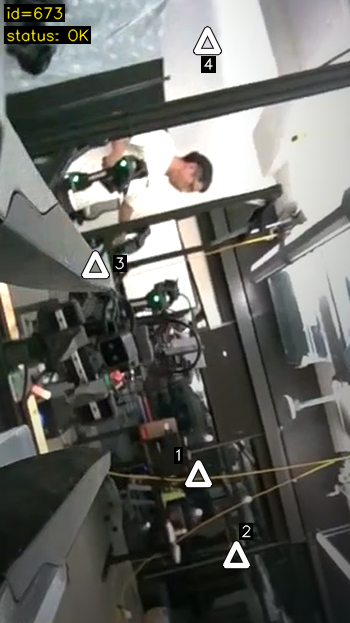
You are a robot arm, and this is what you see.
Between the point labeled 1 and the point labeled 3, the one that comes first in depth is the point labeled 3.
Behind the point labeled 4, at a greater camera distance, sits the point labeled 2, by 1.15 m.
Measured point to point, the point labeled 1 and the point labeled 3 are 4.97 m apart.
